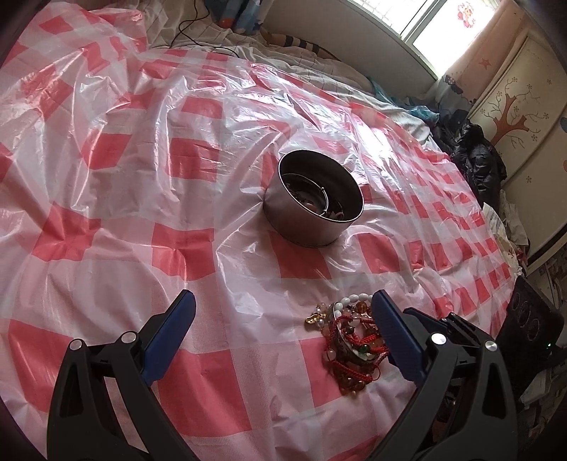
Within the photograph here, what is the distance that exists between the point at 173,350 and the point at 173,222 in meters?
0.12

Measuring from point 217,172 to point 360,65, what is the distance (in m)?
1.18

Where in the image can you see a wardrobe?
(525, 117)

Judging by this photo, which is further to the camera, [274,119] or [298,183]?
[274,119]

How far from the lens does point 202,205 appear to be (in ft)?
0.63

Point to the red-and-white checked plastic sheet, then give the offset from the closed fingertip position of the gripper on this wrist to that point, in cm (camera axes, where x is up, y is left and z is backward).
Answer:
(177,160), offset (10.7, 10.5, -6.6)

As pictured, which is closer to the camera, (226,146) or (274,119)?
(226,146)

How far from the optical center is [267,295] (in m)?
0.16

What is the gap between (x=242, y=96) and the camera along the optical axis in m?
0.34

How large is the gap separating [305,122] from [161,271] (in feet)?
1.23

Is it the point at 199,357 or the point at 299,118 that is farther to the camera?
the point at 299,118

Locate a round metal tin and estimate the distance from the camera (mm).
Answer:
[312, 220], 188 mm

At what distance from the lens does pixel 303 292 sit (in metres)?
0.18

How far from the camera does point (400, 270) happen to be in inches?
9.56

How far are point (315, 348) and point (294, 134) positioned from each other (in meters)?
0.30

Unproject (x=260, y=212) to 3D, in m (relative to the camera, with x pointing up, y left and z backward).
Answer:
(0.018, 0.020, -0.213)

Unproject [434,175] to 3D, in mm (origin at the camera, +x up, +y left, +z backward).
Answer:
(206, -569, -646)

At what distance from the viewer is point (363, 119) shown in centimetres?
58.5

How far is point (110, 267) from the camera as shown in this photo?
0.352 ft

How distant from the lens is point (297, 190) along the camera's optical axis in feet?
0.79
